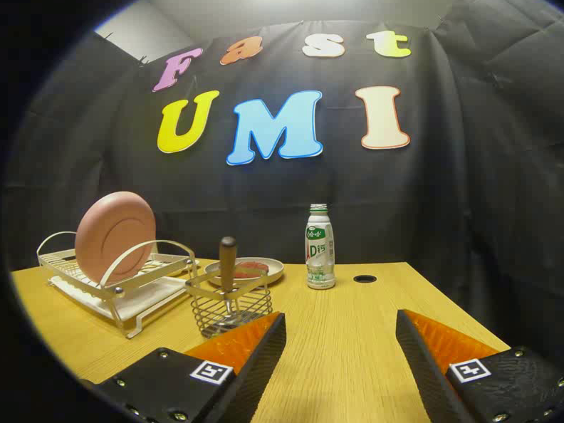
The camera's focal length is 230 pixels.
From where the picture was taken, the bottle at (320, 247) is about 45.0 centimeters away.
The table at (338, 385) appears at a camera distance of 14.7 centimeters.
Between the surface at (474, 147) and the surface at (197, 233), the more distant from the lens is the surface at (197, 233).
